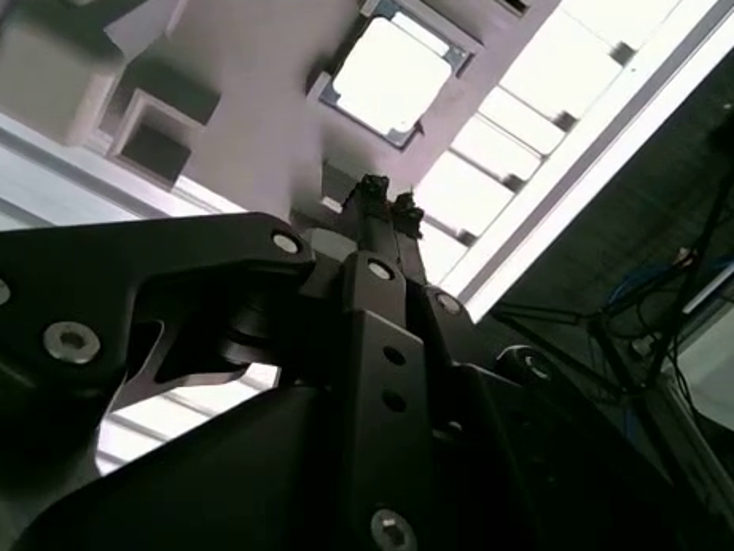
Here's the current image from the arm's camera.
Which one's further back, the spot at 503,195 or the spot at 252,252? Tell me briefly. Answer: The spot at 503,195.
Can you tell if the spot at 31,217 is more than 20 inches away from the camera? (Y/N) Answer: N
Guess how far the spot at 441,437 is from the lens. Give it in inches. Tell me briefly. Answer: Its depth is about 3.7 inches.
Compute the depth of the spot at 659,48 in camera coordinates. Give it in inches. Tell me briefly. Answer: I'd estimate 12.0 inches.
Of the spot at 285,123 and the spot at 710,304, which is a longer way from the camera? Tell me briefly. Answer: The spot at 710,304 lies farther out.
